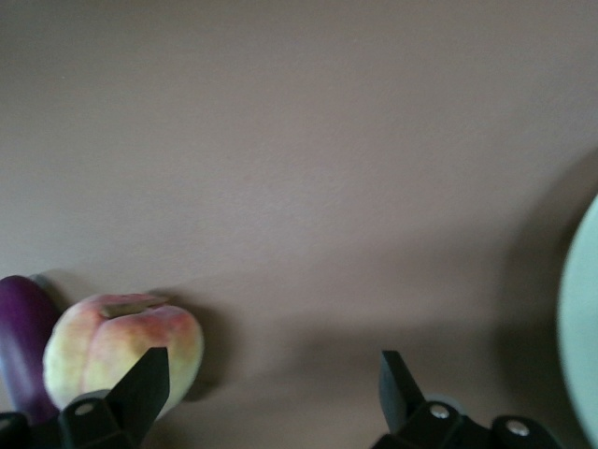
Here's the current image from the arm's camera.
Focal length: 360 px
As viewed by the camera, the plate at (577, 301) sits, relative to the gripper fingers, on the right.
Since the peach at (105, 332) won't move, the plate at (577, 301) must go to the left in the image to meet it.
